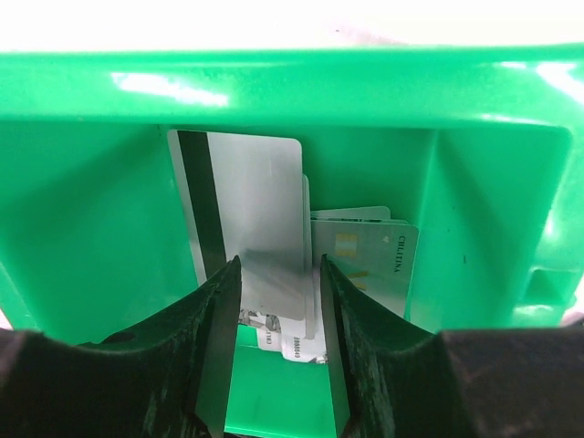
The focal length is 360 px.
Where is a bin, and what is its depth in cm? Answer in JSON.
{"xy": [461, 139], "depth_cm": 10.1}
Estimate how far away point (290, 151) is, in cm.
12.7
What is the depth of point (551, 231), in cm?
6.5
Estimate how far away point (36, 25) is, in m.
0.13
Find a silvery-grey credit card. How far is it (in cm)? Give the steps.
Position in the image: (374, 253)
Edge pixels: (313, 255), (411, 271)
Span in the image = √((411 - 313)² + (271 - 255)²) = 99 px
Real span ≈ 4.1 cm
Depth = focal length × real span / span in the image = 360 × 4.1 / 99 = 14.9 cm
